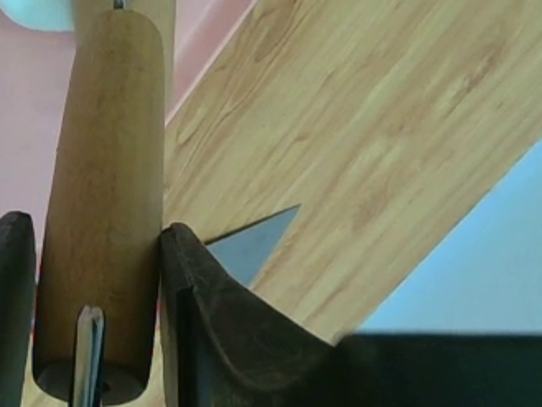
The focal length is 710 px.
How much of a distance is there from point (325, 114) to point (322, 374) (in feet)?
1.125

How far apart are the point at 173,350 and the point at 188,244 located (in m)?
0.020

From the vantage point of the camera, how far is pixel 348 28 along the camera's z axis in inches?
13.18

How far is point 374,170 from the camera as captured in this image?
18.09 inches

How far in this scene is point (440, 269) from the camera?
2.114ft

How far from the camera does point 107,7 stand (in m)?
0.168

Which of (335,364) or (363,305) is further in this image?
(363,305)

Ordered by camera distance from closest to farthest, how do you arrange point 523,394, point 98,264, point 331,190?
point 523,394 < point 98,264 < point 331,190

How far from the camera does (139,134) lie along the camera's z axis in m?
0.145

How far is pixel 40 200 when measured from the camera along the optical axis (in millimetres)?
298

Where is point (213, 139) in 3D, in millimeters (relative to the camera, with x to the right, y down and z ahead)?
(-28, -31, 339)

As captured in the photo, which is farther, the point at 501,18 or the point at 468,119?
the point at 468,119

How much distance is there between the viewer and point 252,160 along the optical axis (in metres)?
0.372

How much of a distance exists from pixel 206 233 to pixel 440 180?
0.204m

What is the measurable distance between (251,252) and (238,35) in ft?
0.598

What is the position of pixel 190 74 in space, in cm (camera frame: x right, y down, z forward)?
(-3.4, -5.4, 29.4)

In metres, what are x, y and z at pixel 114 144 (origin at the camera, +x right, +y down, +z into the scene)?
(-0.032, -0.012, 0.140)

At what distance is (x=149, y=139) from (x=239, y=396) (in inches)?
3.71

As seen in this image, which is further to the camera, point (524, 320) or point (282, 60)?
point (524, 320)

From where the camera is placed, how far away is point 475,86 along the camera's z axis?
1.486 ft

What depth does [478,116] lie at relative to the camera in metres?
0.484

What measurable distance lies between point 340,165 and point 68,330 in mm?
324

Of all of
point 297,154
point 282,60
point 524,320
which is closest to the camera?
point 282,60
